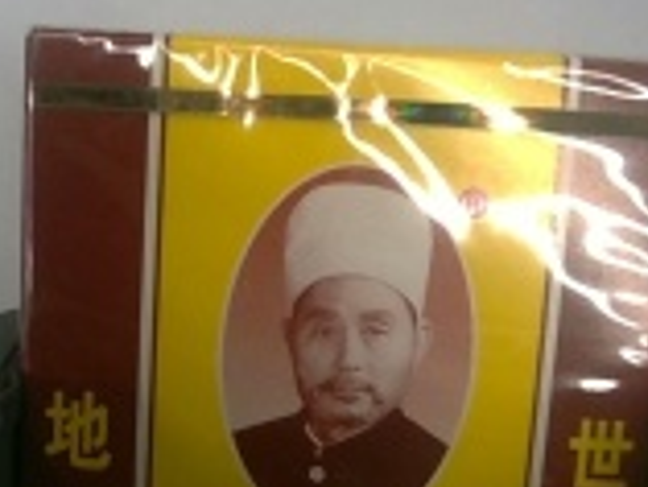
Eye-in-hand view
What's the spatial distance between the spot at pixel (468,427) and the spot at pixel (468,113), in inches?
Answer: 1.1 inches
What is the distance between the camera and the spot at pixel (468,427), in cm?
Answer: 8.1 centimetres
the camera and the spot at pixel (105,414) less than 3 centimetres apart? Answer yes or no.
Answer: no
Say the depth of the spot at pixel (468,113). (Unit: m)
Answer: 0.078 metres
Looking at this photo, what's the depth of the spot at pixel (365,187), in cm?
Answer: 7.8 centimetres
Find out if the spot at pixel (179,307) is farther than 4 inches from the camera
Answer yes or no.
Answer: no
